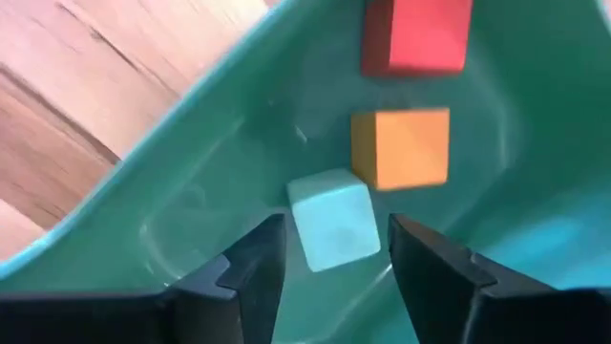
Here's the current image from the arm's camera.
Gripper needs to face the red block at pixel 415,36. What's the shift across and up/down (mm)?
Answer: The move is 26 millimetres to the right and 62 millimetres up.
gripper pushed 60 millimetres where it points... still short of the red block at pixel 415,36?
Answer: no
According to the camera on the gripper, do we move up or down to point at the orange cube at pixel 401,148?
Answer: Direction: up.
Does aligning the hand with the orange cube at pixel 401,148 involve moving right?
Answer: yes
57 millimetres forward along the gripper axis — would that still leave it short of the orange cube at pixel 401,148?
Answer: no
How far forward along the gripper's pointing direction does the pale teal cube at pixel 332,232 sit relative to the gripper's fingertips (mm)?
Answer: 8 millimetres along the approach axis.
wrist cam: the pale teal cube at pixel 332,232 above or below the jaws' center line, how far
I need it in mm.
Answer: Should be 8 millimetres down.
